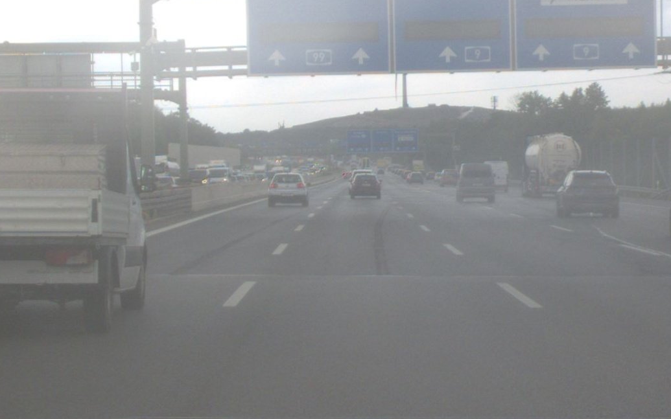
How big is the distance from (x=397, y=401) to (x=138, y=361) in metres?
3.49

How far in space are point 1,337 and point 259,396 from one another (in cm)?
551

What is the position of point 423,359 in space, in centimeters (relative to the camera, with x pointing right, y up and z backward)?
(69, -117, -1744)

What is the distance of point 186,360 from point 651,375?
364 cm

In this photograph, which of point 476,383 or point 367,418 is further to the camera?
point 476,383

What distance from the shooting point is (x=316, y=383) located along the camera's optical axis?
1539 centimetres

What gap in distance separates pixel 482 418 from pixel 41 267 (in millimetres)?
6056

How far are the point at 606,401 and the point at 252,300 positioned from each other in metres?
11.1

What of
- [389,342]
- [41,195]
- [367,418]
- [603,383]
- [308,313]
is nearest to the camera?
[367,418]

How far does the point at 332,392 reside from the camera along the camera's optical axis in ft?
48.4

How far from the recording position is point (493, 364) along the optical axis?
1699cm

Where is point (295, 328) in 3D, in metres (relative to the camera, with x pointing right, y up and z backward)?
(-0.38, -1.11, -20.85)

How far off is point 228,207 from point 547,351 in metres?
58.2

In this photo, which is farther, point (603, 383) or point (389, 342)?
point (389, 342)

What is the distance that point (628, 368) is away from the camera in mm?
16693

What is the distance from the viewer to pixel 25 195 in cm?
1785

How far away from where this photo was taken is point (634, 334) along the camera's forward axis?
65.5 feet

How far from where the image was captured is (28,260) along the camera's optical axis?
67.1 feet

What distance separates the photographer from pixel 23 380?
15.5 m

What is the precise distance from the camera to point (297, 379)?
16.0 metres

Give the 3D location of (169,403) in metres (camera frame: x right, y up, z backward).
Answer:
(-1.05, -1.21, -14.02)

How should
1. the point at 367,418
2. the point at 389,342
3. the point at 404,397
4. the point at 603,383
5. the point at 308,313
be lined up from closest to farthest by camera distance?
1. the point at 367,418
2. the point at 404,397
3. the point at 603,383
4. the point at 389,342
5. the point at 308,313

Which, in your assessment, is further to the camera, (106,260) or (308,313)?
(308,313)
